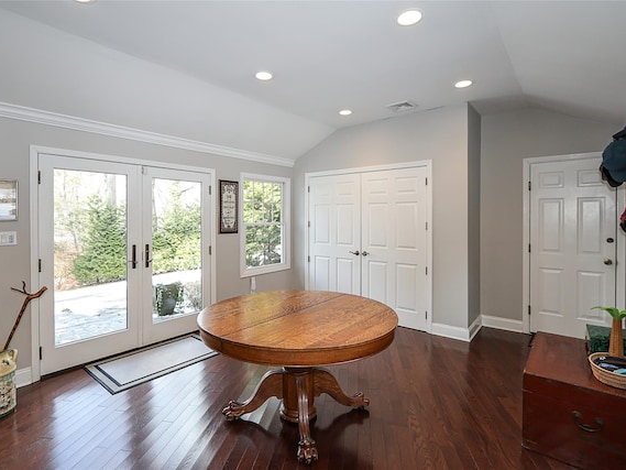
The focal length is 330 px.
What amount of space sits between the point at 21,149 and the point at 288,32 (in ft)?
7.89

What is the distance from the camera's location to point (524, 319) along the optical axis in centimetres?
400

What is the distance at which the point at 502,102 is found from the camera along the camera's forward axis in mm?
3688

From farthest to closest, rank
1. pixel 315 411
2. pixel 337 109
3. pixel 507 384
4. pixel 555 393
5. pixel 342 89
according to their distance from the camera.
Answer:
pixel 337 109
pixel 342 89
pixel 507 384
pixel 315 411
pixel 555 393

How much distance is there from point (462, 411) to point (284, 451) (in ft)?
4.36

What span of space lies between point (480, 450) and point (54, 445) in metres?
2.60

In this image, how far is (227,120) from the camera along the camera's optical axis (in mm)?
3806

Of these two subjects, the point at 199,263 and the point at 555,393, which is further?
the point at 199,263

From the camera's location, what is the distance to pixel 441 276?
3.93m

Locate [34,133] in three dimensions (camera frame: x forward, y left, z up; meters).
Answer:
(2.78, 2.38, 0.86)

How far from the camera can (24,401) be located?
251cm

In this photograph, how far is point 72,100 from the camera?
2795 millimetres

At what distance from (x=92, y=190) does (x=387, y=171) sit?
10.9 feet

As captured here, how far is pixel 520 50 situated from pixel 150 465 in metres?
3.60

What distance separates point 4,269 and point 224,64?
8.04 ft

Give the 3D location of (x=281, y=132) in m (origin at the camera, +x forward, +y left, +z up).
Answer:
(4.43, 0.43, 1.38)

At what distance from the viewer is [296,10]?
1.98 m

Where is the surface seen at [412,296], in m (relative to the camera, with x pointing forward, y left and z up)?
(4.16, -1.25, -0.78)

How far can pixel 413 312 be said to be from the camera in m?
4.17

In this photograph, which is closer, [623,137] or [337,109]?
[623,137]

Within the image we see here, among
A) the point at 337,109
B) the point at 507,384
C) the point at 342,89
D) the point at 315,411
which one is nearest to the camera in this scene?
the point at 315,411

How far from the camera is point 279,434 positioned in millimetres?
2119

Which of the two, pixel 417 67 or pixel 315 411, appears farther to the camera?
pixel 417 67
